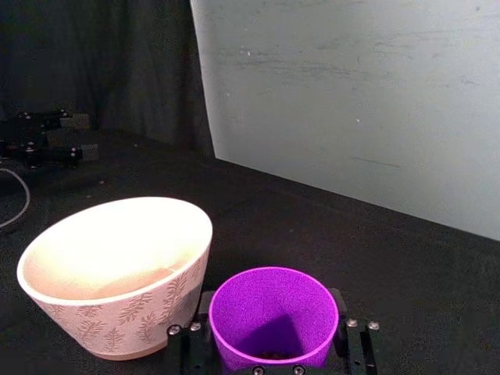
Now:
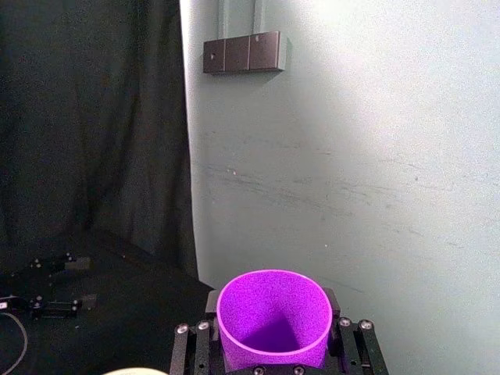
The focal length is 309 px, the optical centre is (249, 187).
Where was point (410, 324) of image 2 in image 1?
[455, 195]
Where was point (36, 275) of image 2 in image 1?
[26, 125]
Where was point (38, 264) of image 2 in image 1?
[28, 116]
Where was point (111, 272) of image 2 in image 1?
[122, 157]
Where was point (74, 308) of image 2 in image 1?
[73, 154]
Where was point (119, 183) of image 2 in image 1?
[122, 77]
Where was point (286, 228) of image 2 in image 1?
[311, 108]
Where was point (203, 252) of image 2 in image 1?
[222, 153]
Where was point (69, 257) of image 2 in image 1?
[63, 113]
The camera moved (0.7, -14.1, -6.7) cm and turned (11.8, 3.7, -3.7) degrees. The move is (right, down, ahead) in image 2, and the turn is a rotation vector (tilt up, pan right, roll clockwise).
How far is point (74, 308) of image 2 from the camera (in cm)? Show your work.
In image 1: (73, 154)
Lens distortion: small
Without the rotation = (73, 154) rotated by (-11.8, -3.7, 3.7) degrees = (47, 205)
Disparity in y = 205 - 308 = -103 px
Pixels from centre = 205 - 187 = 18 px
Depth = (focal length * move down - pixels from centre * move ahead) / disparity = (309 * (-14.1) - 18 * (-6.7)) / (-103) = (-4356.9 - (-120.6)) / (-103) = -4236.3 / (-103) = 41.1 cm
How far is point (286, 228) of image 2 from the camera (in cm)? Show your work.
In image 1: (311, 108)
Lens distortion: small
Without the rotation = (311, 108) rotated by (-11.8, -3.7, 3.7) degrees = (292, 177)
Disparity in y = 177 - 228 = -51 px
Pixels from centre = 177 - 187 = -10 px
Depth = (focal length * move down - pixels from centre * move ahead) / disparity = (309 * (-14.1) - (-10) * (-6.7)) / (-51) = (-4356.9 - 67) / (-51) = -4423.9 / (-51) = 86.7 cm
